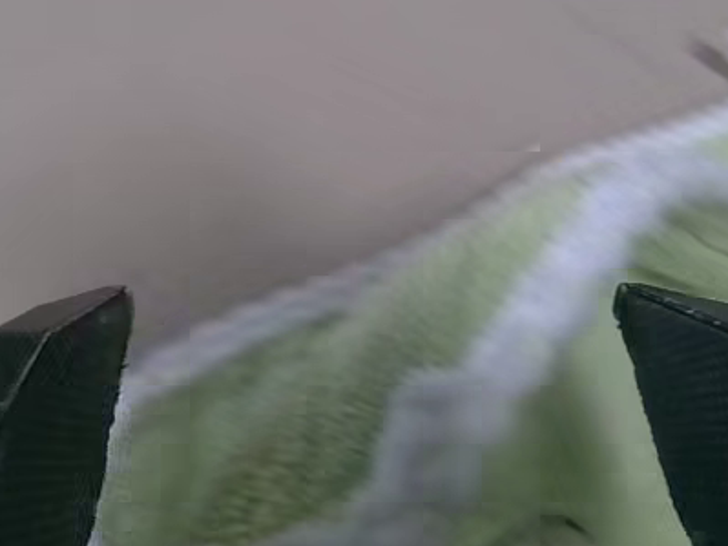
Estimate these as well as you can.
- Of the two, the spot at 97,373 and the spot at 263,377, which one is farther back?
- I'd go with the spot at 263,377.
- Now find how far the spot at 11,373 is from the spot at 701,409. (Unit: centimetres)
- Just about 7.6cm.
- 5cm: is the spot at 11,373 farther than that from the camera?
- Yep.
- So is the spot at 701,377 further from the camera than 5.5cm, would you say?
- Yep.
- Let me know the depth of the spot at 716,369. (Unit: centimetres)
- 8.3cm.
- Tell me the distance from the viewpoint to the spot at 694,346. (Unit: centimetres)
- Looks like 8.8cm.
